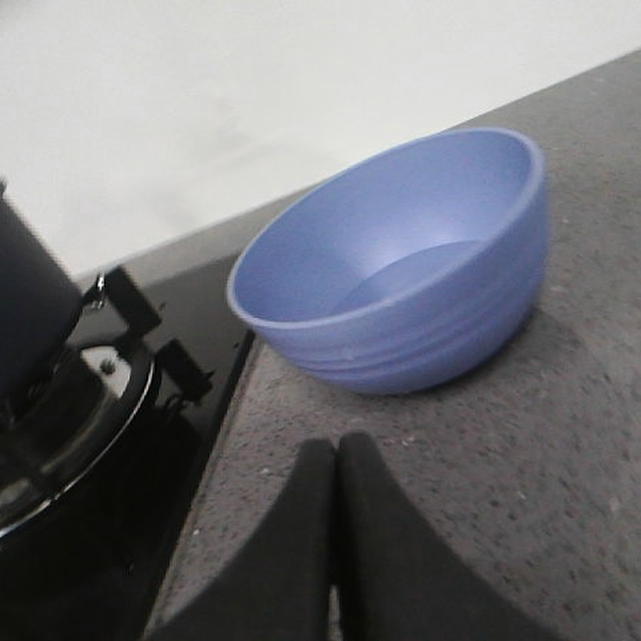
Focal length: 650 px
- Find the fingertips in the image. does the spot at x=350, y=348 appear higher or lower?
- Higher.
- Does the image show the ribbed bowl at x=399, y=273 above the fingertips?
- Yes.
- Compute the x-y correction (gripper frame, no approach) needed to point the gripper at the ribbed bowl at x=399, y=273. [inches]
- Right: 1.3 in, down: 1.4 in.
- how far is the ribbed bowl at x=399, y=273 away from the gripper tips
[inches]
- 9.4 in.
